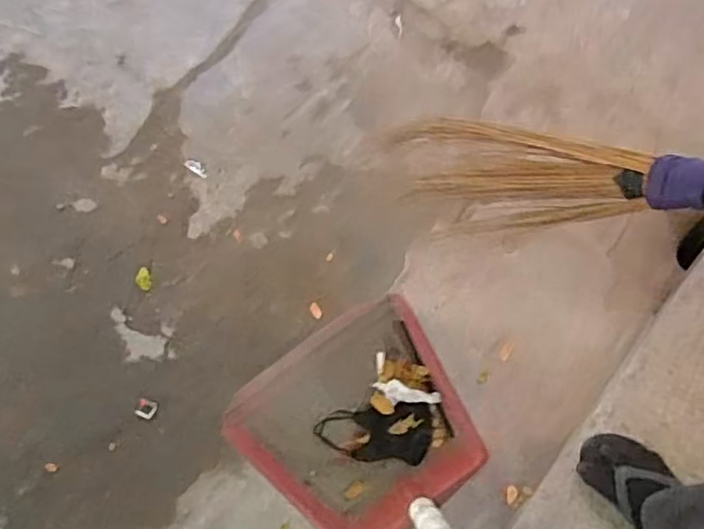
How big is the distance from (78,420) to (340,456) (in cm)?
54.3

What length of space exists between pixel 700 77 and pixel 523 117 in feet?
1.251

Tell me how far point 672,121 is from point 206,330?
103.1 centimetres

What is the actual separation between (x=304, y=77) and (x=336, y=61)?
0.254ft

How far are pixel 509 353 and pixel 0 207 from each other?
1018 mm

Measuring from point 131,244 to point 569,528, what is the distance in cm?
91.0

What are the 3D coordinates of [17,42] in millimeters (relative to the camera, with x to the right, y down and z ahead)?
(-717, -475, 1344)

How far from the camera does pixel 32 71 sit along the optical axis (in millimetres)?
1324

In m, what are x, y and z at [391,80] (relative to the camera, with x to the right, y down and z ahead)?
(0.082, -0.383, 1.309)

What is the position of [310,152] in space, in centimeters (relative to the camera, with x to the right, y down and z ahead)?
(-8.3, -22.5, 126.6)

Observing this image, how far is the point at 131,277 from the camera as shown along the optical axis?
46.33 inches

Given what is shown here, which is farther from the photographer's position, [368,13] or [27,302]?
[368,13]

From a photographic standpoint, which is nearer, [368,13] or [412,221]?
[412,221]

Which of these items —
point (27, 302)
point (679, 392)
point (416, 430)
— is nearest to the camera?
point (416, 430)

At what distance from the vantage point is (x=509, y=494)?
3.418 ft

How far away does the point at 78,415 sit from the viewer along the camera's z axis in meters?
1.100

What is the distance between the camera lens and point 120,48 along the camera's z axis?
4.395ft

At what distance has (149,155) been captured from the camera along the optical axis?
1.253 m

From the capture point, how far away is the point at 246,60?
131.5cm

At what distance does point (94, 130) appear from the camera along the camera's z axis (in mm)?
1277

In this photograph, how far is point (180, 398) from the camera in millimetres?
1107

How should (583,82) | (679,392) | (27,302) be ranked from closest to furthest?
(679,392) → (27,302) → (583,82)
